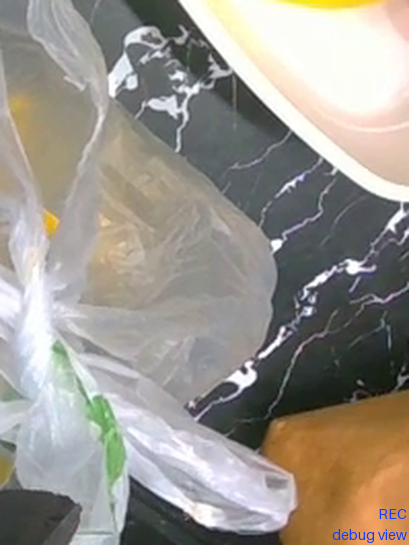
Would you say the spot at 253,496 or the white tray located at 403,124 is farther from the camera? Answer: white tray located at 403,124
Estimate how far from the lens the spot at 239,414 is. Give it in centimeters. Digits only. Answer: 58.3
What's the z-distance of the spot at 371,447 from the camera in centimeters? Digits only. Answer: 53.7
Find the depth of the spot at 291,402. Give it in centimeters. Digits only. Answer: 59.2
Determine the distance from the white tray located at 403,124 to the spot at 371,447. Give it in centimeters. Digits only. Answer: 19.1
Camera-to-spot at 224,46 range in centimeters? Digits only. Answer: 39.7
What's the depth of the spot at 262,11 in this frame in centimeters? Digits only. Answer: 47.2
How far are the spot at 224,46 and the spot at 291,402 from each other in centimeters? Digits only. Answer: 27.4
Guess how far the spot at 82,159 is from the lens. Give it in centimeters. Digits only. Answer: 26.7
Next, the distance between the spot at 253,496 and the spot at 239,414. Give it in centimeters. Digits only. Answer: 28.5
